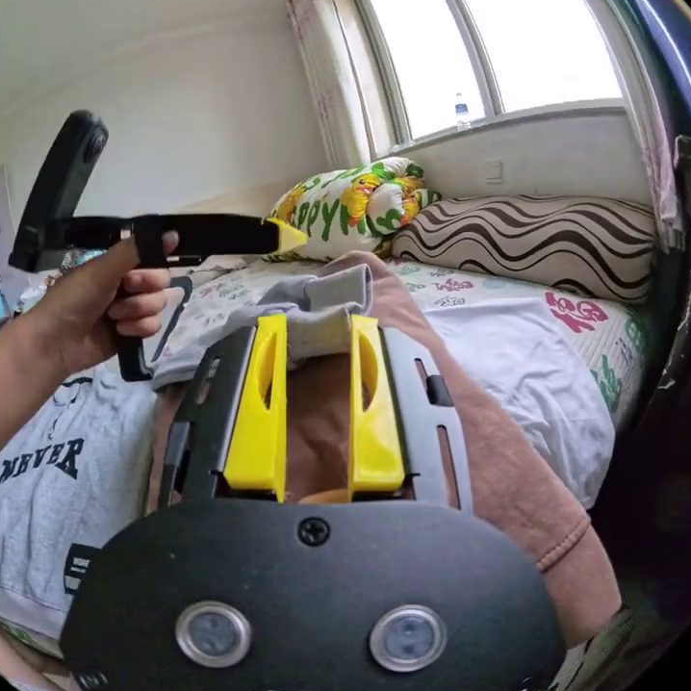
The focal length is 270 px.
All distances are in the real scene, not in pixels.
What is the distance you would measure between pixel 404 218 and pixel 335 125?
1.273m

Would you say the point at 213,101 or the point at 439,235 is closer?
the point at 439,235

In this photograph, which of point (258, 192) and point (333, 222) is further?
point (258, 192)

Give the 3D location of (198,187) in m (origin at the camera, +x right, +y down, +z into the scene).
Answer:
(-1.404, -1.523, 2.068)

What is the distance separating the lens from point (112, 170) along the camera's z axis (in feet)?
5.259

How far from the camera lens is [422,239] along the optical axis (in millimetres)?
1173

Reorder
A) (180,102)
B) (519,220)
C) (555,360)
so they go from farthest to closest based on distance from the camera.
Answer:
(180,102) → (519,220) → (555,360)

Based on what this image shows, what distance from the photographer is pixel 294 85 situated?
1937 millimetres

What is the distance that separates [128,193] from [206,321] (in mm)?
2100

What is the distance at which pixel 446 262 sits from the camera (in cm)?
106.4

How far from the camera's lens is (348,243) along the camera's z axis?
1320 millimetres

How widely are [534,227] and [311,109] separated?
2702mm

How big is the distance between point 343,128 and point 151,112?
193.7 cm

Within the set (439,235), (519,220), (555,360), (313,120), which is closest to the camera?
(555,360)

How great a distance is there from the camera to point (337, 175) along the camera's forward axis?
1462mm

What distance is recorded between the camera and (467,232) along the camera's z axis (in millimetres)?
949

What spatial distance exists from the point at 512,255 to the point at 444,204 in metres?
0.567

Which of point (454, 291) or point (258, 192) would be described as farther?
point (258, 192)

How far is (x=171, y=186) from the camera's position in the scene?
195.2 centimetres

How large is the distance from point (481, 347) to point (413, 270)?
0.777 m

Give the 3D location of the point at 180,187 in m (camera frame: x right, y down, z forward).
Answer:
(-1.574, -1.514, 1.993)

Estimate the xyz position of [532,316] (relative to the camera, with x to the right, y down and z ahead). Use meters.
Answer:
(0.364, -0.049, 0.453)

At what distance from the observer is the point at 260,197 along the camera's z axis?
235.1 cm
